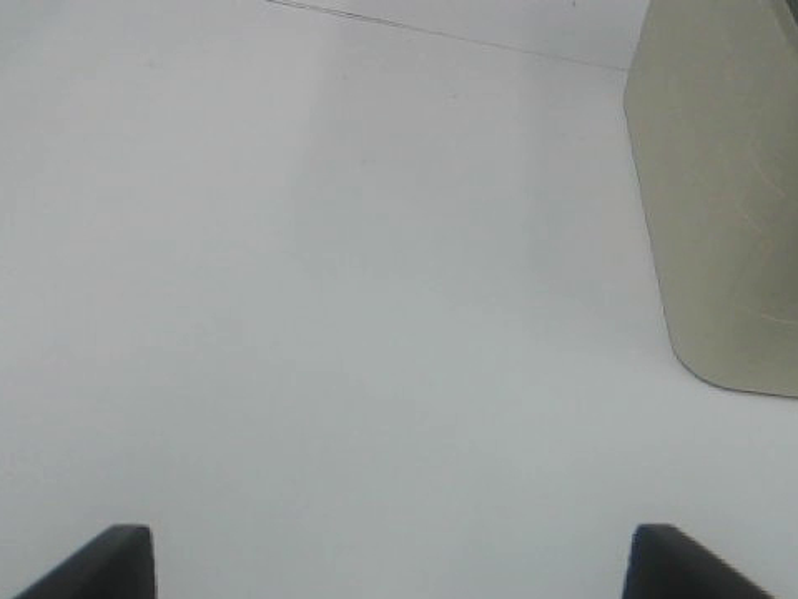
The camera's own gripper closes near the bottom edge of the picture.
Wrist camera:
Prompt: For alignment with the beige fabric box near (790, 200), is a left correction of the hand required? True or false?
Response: False

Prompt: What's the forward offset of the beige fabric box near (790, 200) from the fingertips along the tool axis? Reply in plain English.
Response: Along the tool axis, the beige fabric box near (790, 200) sits beyond the tool tip by 219 millimeters.

